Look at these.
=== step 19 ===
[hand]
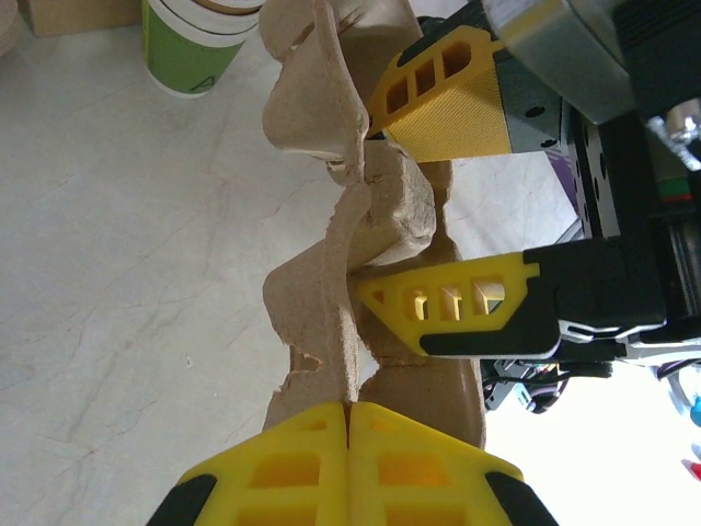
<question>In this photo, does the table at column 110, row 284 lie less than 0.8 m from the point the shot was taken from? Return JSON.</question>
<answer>{"answer": true}</answer>
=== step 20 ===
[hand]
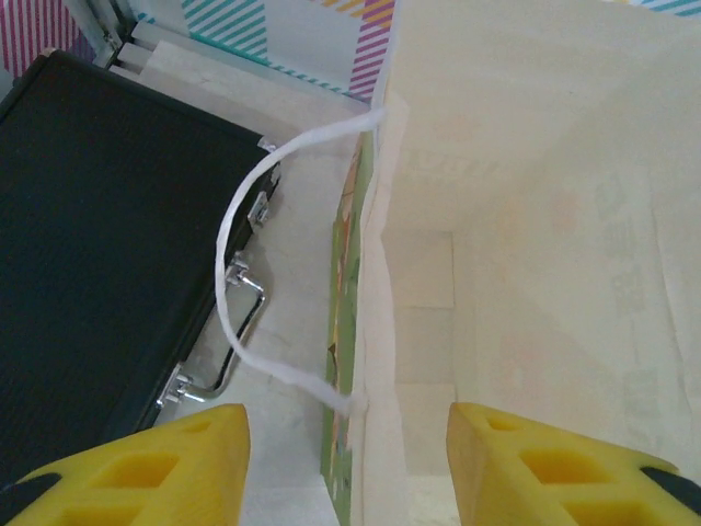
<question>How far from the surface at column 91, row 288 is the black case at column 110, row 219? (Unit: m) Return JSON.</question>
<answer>{"answer_m": 0.050}</answer>
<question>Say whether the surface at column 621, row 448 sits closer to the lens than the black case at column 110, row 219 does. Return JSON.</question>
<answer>{"answer": true}</answer>
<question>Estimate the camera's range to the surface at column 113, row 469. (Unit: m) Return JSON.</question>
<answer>{"answer_m": 0.067}</answer>
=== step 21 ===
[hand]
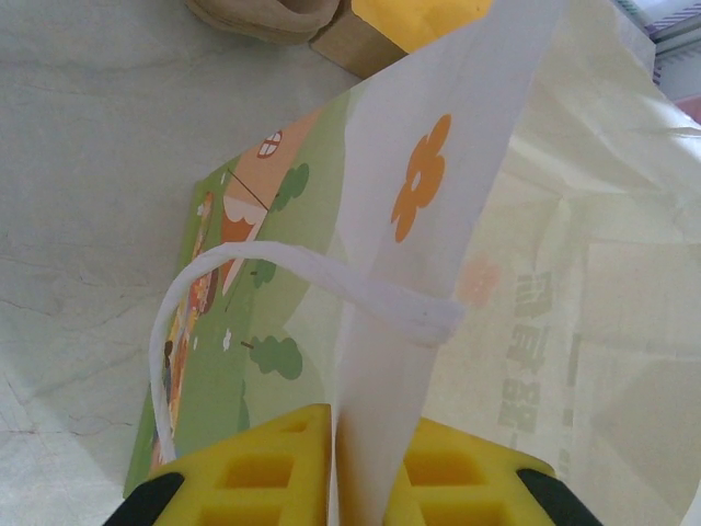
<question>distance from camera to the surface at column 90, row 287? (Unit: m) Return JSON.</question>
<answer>{"answer_m": 0.259}</answer>
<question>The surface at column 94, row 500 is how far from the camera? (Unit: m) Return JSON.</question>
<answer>{"answer_m": 0.261}</answer>
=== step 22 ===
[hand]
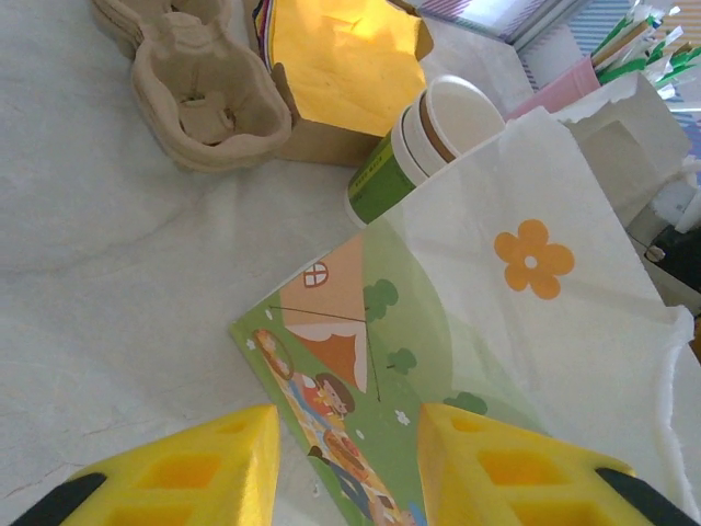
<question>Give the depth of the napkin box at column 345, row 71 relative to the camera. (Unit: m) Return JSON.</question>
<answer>{"answer_m": 0.440}</answer>
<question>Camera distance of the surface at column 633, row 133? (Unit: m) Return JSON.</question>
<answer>{"answer_m": 0.192}</answer>
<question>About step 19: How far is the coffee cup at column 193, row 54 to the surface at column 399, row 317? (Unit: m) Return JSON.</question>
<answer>{"answer_m": 0.280}</answer>
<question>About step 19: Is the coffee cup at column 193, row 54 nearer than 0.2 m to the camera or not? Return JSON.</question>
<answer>{"answer": false}</answer>
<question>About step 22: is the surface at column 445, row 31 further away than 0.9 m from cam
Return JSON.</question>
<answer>{"answer": false}</answer>
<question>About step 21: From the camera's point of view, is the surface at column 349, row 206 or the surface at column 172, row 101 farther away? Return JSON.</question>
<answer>{"answer": "surface at column 172, row 101"}</answer>
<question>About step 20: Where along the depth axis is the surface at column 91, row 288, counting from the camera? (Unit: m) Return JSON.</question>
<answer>{"answer_m": 0.289}</answer>
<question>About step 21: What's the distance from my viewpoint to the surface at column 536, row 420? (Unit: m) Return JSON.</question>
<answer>{"answer_m": 0.175}</answer>
